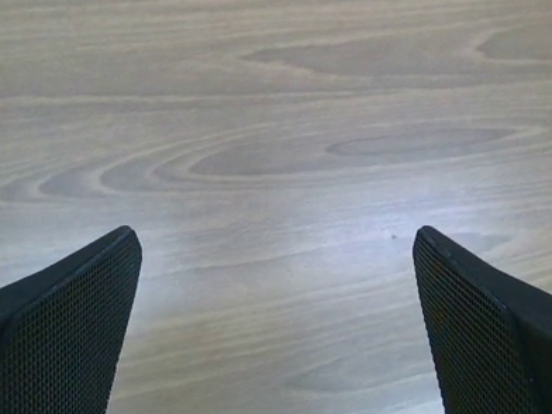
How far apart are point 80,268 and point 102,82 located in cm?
27.7

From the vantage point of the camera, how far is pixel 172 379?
34.0cm

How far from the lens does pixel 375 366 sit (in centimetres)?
36.6

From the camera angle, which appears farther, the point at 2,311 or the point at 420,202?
the point at 420,202

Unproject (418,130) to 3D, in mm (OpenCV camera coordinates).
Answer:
(106, -57, 403)

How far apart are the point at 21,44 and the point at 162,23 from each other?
3.63 inches

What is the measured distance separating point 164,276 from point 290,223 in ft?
0.291

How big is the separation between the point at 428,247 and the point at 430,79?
307 millimetres

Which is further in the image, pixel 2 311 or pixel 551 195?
pixel 551 195

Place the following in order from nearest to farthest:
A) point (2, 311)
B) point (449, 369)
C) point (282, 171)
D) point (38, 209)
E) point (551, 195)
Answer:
point (2, 311), point (449, 369), point (38, 209), point (282, 171), point (551, 195)

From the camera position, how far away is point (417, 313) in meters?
0.378

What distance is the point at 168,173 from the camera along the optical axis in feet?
1.185

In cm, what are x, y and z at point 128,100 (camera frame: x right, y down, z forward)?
(-9.7, -7.1, 36.5)

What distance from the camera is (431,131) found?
405 mm

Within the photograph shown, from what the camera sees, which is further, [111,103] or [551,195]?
[551,195]

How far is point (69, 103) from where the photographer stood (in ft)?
1.171

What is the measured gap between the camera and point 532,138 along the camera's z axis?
0.422 m

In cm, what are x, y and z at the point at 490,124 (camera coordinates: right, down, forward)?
(16.6, -6.4, 41.6)

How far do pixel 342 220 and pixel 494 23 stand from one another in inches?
8.46

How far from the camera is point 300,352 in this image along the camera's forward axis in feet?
1.175

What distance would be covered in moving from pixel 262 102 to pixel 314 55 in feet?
0.180

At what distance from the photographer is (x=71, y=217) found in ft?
1.132

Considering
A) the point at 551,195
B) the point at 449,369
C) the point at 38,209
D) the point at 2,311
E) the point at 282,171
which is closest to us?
the point at 2,311
